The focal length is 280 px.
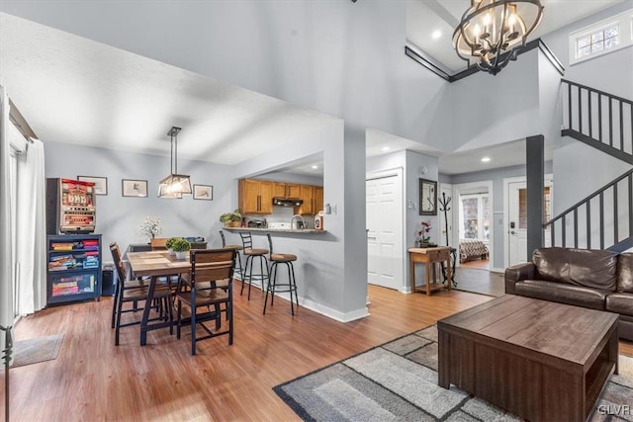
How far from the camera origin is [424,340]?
2.86 m

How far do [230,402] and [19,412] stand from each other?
1329 millimetres

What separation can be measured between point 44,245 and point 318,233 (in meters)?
3.55

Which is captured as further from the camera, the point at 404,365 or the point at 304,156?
the point at 304,156

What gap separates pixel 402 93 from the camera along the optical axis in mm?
4258

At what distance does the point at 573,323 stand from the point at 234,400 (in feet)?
7.97

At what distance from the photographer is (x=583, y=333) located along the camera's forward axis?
6.06 ft

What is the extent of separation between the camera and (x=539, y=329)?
1.91 meters

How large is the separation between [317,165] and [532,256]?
12.5ft

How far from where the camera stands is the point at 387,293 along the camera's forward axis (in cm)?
480

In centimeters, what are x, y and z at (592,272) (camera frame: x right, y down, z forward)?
(320, 71, 329)

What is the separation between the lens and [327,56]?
3.38m

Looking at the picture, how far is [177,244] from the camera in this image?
128 inches

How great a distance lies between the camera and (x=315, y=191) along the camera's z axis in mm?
7453

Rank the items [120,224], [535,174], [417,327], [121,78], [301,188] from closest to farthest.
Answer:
[121,78] → [417,327] → [535,174] → [120,224] → [301,188]

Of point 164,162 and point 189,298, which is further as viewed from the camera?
point 164,162

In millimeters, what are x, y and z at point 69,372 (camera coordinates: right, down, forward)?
(-1988, 1299, 2295)

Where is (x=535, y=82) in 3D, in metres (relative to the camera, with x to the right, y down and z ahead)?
(3.21, -1.88, 4.17)

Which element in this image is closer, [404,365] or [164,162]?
[404,365]

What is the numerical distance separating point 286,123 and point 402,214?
253cm

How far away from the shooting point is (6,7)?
73.2 inches

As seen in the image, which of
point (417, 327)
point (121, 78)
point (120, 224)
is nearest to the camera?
point (121, 78)

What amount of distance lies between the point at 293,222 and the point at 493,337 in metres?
3.37
